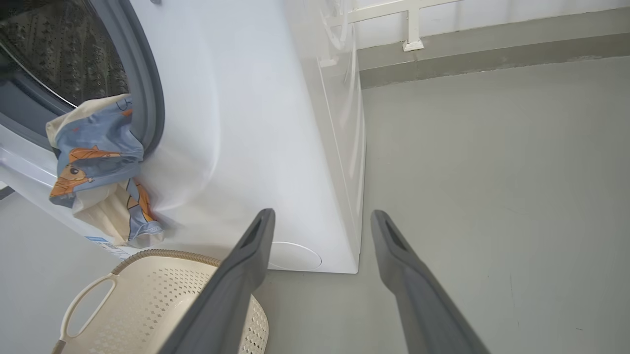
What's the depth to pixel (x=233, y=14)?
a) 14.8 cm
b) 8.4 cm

a

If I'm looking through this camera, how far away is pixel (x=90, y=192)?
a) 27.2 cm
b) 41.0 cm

a

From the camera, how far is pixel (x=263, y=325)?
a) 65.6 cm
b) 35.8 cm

b

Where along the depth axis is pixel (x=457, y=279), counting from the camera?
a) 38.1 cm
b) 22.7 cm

a

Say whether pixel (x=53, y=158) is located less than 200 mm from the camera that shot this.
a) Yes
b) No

b

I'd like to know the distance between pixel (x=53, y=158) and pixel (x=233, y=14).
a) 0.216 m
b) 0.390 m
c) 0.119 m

b

